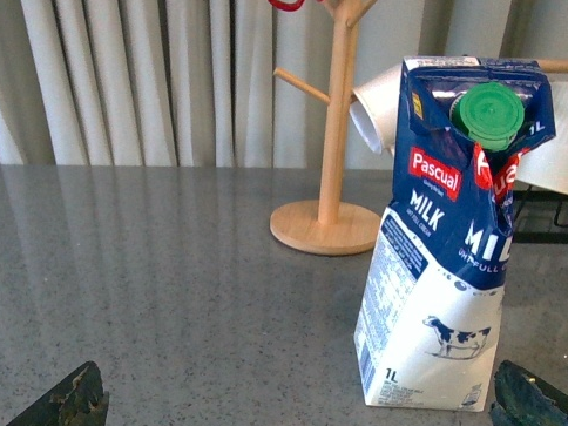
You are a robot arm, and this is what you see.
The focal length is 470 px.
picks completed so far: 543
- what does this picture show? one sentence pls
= A blue and white Pascual milk carton stands on a speckled grey countertop, with a wooden mug stand behind it.
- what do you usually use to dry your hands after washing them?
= A towel
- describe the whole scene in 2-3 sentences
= A grey speckled counter has a milk carton with a green cap on the right side. Behind it is a wooden stand with pegs holding white mugs, and pale pleated curtains hang at the back. Dark gripper tips poke in at the bottom corners.
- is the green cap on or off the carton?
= On
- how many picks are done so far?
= 543 picks
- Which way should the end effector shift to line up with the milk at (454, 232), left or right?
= right
